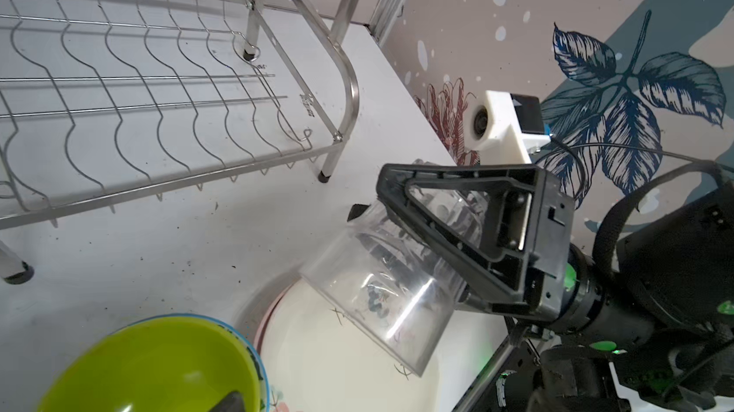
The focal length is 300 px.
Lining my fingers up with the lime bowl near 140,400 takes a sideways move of 164 mm to the left.
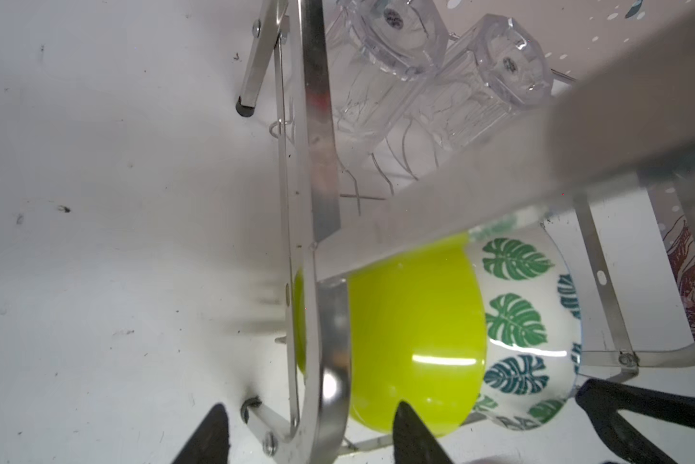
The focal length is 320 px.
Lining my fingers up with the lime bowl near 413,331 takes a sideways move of 42 mm to the right.
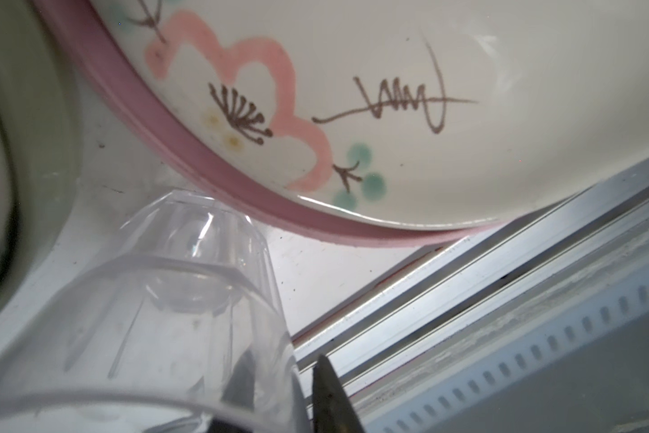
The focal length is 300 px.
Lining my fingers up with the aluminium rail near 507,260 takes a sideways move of 123 mm to the right.
